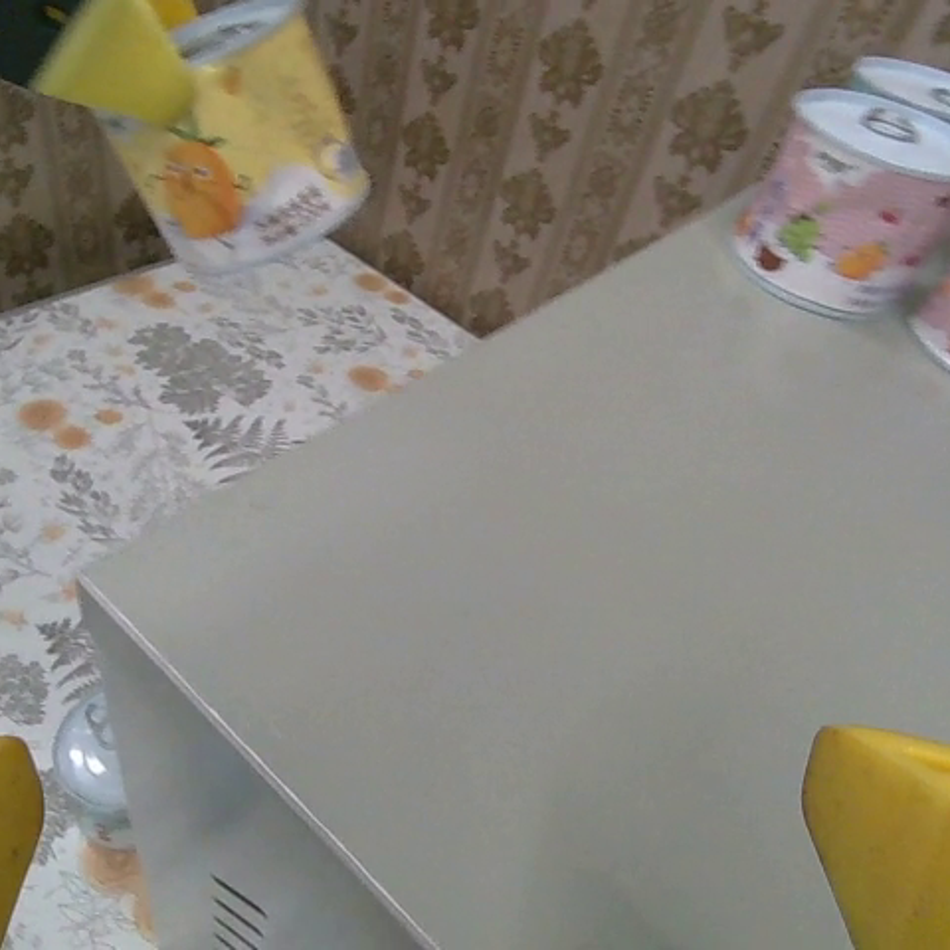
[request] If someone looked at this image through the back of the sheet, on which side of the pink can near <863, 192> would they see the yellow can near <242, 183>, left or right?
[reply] Right.
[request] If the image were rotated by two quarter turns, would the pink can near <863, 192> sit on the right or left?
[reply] Left.
